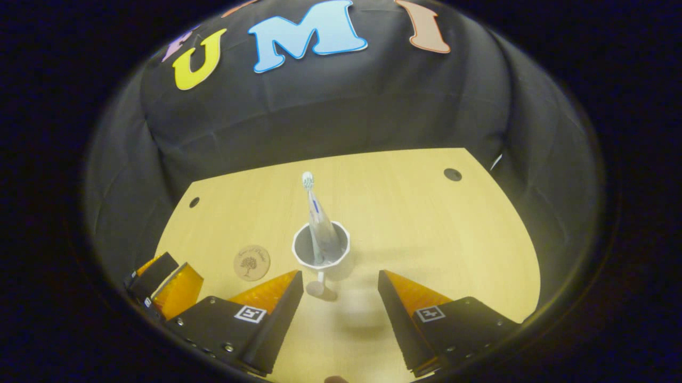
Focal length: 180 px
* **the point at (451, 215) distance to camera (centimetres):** 32.0
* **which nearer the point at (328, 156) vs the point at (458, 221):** point at (458, 221)
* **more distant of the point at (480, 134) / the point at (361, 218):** point at (480, 134)
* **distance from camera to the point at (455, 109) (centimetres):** 41.8
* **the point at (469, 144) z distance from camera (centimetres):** 51.2
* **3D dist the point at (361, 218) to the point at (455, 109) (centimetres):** 53.5
